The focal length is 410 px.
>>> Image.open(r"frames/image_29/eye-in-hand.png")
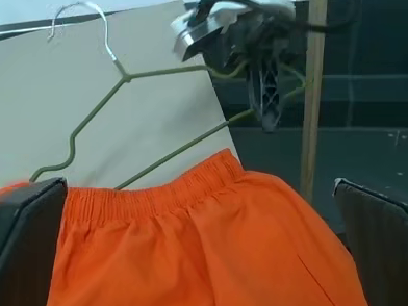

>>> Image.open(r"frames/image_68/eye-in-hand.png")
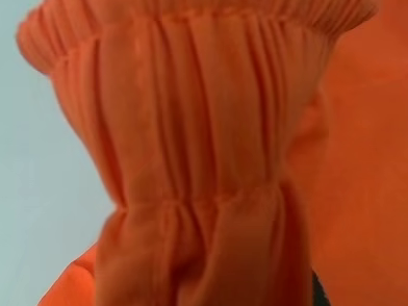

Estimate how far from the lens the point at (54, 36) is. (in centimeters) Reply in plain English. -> That's 7.1 centimeters.
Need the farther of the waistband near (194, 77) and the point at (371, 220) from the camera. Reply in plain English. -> The point at (371, 220) is the farther one.
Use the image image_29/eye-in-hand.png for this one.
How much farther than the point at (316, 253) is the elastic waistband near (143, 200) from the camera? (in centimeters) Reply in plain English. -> Estimated 5.6 centimeters.
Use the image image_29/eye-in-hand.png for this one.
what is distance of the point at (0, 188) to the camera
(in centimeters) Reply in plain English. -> Looks like 41.0 centimeters.
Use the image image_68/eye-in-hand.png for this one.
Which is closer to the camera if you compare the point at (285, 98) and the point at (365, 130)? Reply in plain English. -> The point at (285, 98) is in front.
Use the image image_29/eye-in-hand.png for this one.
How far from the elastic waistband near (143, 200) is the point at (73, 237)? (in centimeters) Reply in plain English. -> 6.7 centimeters
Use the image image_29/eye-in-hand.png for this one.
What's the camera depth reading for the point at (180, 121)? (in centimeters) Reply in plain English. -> It's roughly 46.0 centimeters from the lens.
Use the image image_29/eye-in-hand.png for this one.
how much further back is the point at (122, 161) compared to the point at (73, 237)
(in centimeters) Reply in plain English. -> Approximately 10.0 centimeters.
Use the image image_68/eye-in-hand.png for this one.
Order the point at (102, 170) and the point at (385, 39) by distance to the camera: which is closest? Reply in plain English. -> The point at (102, 170) is closer.
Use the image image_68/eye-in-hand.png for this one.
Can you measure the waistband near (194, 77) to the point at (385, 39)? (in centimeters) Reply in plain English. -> My estimate is 19.0 centimeters.
